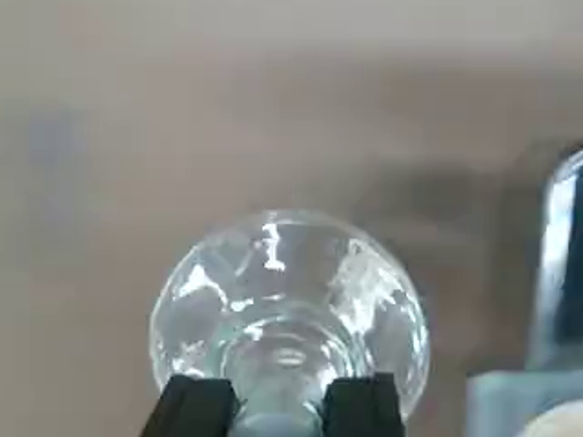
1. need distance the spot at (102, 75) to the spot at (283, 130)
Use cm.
10.4
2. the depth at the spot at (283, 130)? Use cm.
37.9
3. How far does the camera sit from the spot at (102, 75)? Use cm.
38.9
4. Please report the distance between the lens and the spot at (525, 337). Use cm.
38.7
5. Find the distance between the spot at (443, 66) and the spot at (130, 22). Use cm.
16.8
